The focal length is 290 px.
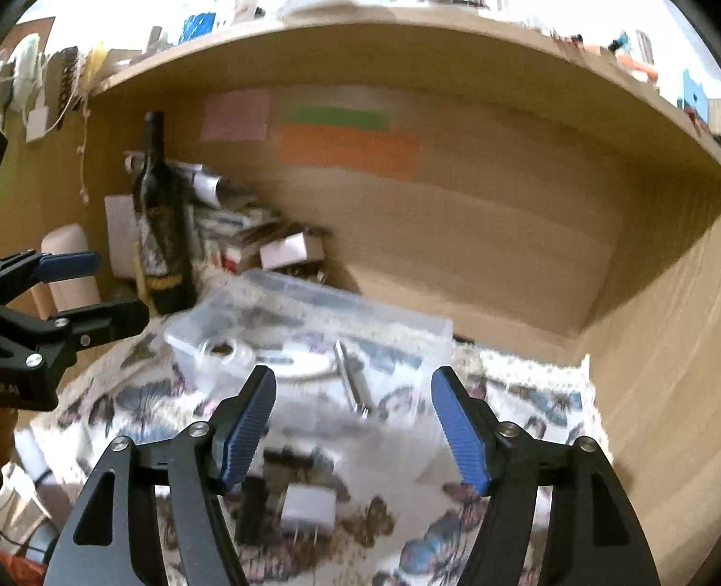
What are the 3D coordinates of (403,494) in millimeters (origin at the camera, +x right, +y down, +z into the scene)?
(38, 172, 203)

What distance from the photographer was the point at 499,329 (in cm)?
41.6

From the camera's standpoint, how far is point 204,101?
0.386m

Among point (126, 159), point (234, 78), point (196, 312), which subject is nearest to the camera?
point (196, 312)

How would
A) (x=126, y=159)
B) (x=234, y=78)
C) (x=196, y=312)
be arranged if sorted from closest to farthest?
(x=196, y=312) < (x=234, y=78) < (x=126, y=159)

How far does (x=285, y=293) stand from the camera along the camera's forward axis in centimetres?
37.4

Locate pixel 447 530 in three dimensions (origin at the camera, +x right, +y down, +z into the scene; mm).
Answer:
(74, 195, 172)

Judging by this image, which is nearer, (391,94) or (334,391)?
(334,391)

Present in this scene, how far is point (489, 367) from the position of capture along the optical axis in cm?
35.1

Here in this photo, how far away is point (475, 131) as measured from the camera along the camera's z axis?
1.015 ft

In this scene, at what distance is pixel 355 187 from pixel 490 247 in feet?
0.681

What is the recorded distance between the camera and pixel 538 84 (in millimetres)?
160

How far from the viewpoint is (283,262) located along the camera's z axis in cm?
39.2

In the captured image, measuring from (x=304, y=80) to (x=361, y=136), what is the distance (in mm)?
121

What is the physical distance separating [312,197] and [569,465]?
0.435m

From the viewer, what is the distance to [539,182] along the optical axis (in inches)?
12.12

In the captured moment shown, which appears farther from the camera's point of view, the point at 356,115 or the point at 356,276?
the point at 356,276

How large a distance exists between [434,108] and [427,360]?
327 millimetres

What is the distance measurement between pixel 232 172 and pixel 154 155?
177 mm

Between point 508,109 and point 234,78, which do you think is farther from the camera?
point 234,78

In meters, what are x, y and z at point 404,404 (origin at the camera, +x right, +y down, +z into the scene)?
(0.049, 0.120, 0.295)

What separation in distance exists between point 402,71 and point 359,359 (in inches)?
13.16

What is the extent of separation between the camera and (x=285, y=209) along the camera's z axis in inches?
17.48
